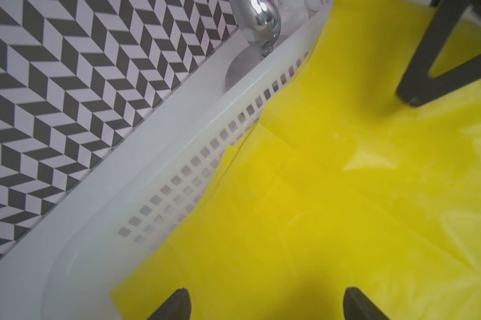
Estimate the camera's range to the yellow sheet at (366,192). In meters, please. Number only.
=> 0.134
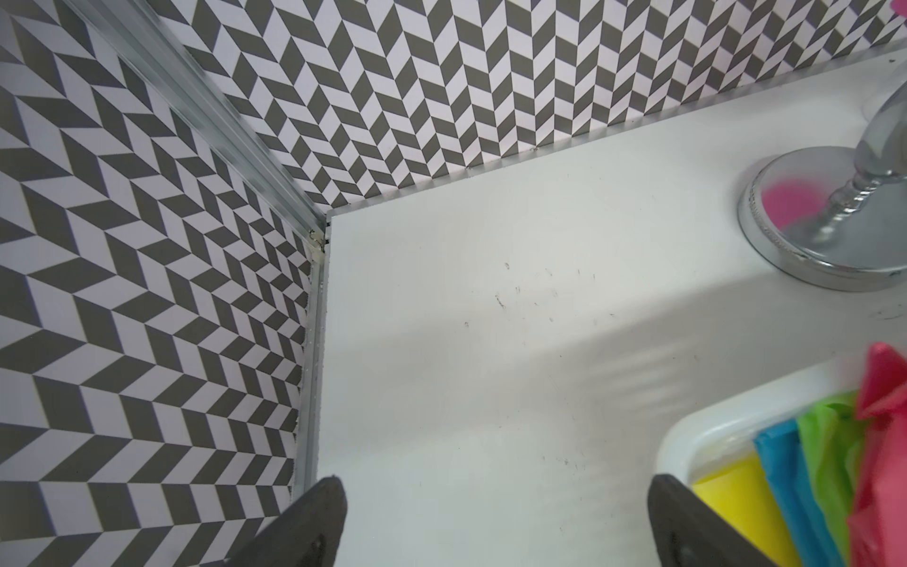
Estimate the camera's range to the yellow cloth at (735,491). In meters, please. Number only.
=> 0.227
